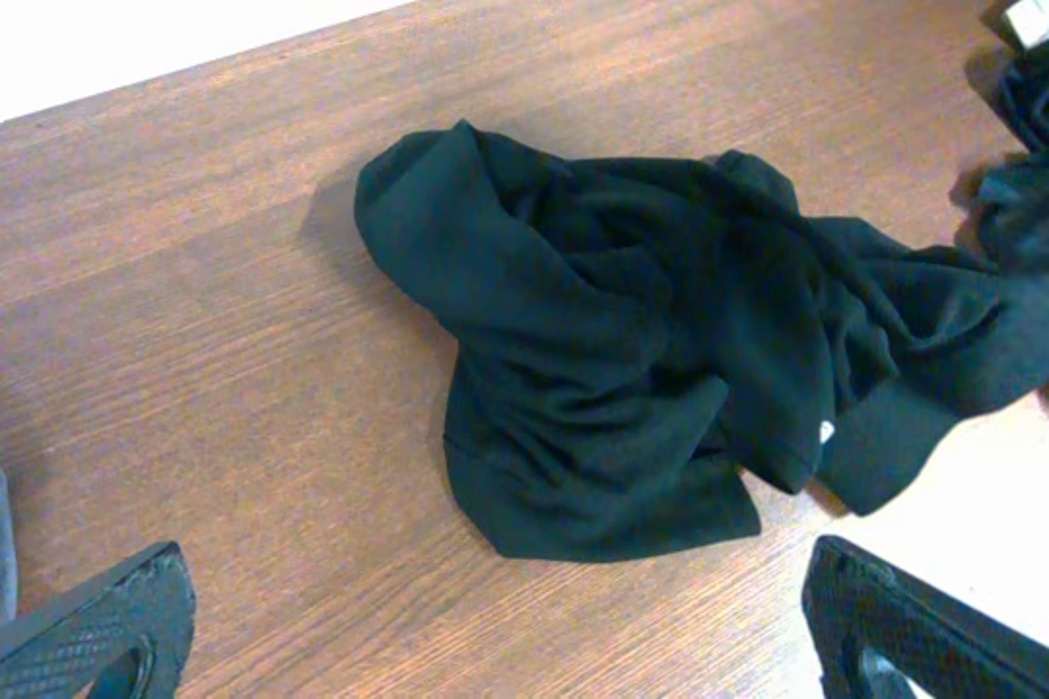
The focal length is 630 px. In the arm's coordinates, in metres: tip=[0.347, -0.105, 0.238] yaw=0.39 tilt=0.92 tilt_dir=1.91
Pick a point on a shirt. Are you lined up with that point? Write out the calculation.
Shirt: at (636, 369)
Where the gripper would land if lowered straight down: (464, 634)
Gap right in the image ≈ 0.082 m
Gap up in the image ≈ 0.124 m
Image right, in the arm's axes = (cos(yaw), sin(yaw)) = (cos(0.39), sin(0.39)) = (0.925, 0.380)
Image up, in the arm's axes = (-sin(yaw), cos(yaw)) = (-0.380, 0.925)
Move = gap right × image right + gap up × image up = 0.082 × (0.925, 0.380) + 0.124 × (-0.380, 0.925) = (0.029, 0.146) m
Target = tip + move = (0.347, -0.105) + (0.029, 0.146) = (0.376, 0.041) m
Length of the move = √(0.029² + 0.146²) = 0.149 m
Lined up (within 0.02 m)? 0.149 ≥ 0.02, so no
